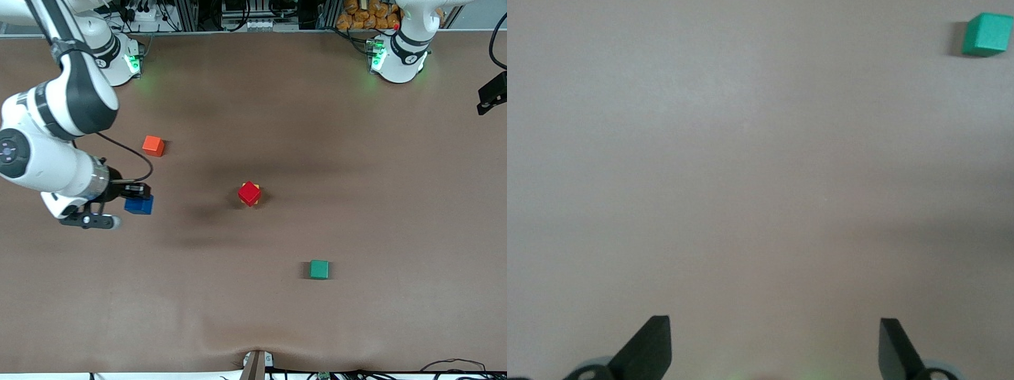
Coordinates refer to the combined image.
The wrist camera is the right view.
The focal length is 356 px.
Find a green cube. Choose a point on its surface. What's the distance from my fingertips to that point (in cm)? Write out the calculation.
Where the fingertips would meet: pixel (776, 340), depth ≈ 16.4 cm
Green cube: pixel (988, 34), depth ≈ 53.6 cm
Ahead = object depth - fingertip depth = 53.6 - 16.4 = 37.2 cm
Right of the fingertips ≈ 30.1 cm
Down from the fingertips ≈ -32.4 cm
Total distance = sqrt(ahead^2 + right^2 + down^2) = sqrt(37.2^2 + 30.1^2 + (-32.4)^2) = 57.8 cm
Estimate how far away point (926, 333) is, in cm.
69.0
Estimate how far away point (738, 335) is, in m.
0.70
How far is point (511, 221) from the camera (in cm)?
66.8
